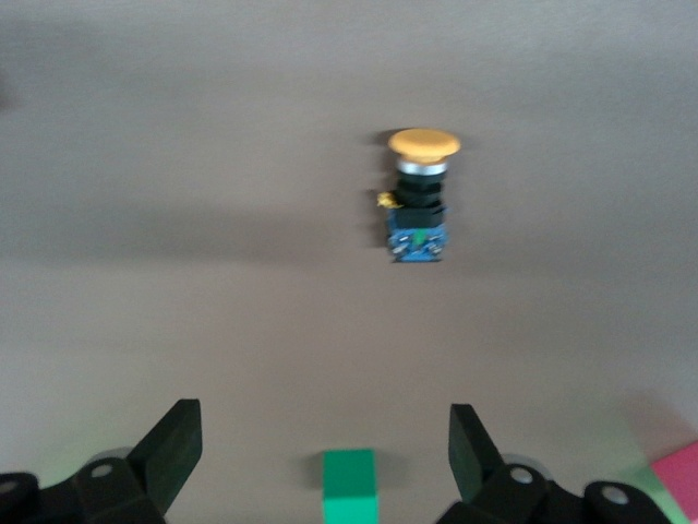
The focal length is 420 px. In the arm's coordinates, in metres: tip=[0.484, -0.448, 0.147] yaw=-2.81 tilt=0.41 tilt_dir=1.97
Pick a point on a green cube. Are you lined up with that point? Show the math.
Green cube: at (350, 491)
Going straight down, the gripper lands at: (330, 250)
Offset right in the image ≈ 0.008 m
Offset up in the image ≈ -0.222 m
Image right, in the arm's axes = (cos(yaw), sin(yaw)) = (cos(-2.81), sin(-2.81)) = (-0.946, -0.326)
Image up, in the arm's axes = (-sin(yaw), cos(yaw)) = (0.326, -0.946)
Move = offset right × image right + offset up × image up = 0.008 × (-0.946, -0.326) + (-0.222) × (0.326, -0.946) = (-0.080, 0.207) m
Target = tip + move = (0.484, -0.448) + (-0.080, 0.207) = (0.404, -0.241) m
Length of the move = √((-0.080)² + 0.207²) = 0.222 m
Lined up (within 0.02 m)? 0.222 ≥ 0.02, so no
